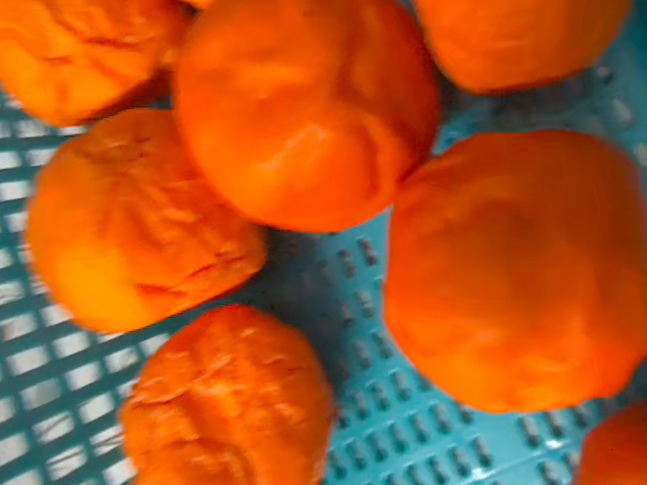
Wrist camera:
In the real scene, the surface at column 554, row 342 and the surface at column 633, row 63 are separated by 96 mm, point to point.
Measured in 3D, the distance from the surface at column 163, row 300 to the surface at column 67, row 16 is 86 mm.
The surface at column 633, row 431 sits 149 mm from the camera.
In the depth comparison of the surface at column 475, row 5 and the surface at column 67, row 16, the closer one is the surface at column 475, row 5.
